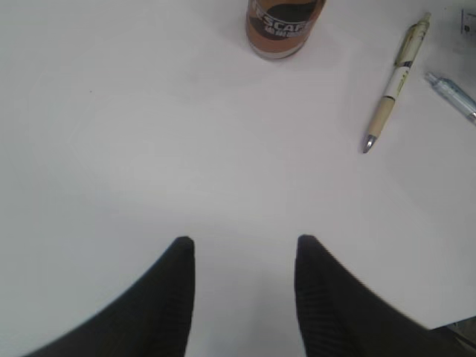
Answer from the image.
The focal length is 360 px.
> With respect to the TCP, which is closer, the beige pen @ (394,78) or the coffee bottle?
coffee bottle
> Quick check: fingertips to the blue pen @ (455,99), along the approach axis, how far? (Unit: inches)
9.5
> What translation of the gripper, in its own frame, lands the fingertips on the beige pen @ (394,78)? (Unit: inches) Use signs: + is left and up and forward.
[-5.5, +1.0, +9.6]
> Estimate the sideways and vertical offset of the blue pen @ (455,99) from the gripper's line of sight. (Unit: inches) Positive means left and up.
[-7.7, +0.3]
